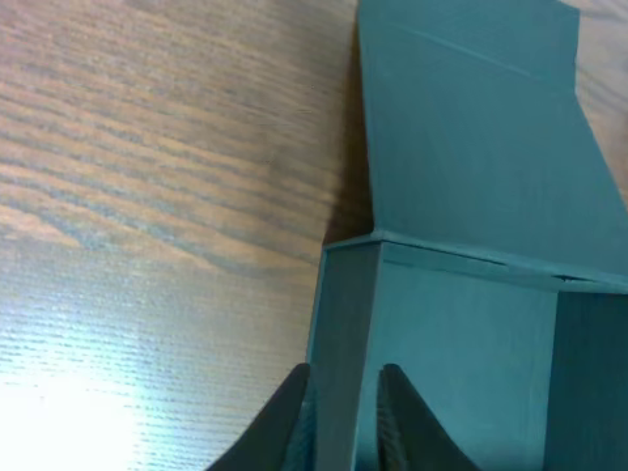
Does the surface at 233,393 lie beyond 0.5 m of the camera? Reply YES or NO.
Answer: NO.
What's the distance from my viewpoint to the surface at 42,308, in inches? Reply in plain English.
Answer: The surface at 42,308 appears at a camera distance of 9.1 in.
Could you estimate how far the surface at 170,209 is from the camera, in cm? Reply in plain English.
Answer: The surface at 170,209 has a depth from the camera of 25.0 cm.
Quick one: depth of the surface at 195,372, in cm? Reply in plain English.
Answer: The distance from the camera to the surface at 195,372 is 24.8 cm.
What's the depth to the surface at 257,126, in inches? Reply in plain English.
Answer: The surface at 257,126 sits 10.5 in from the camera.
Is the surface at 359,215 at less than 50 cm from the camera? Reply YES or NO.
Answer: YES.
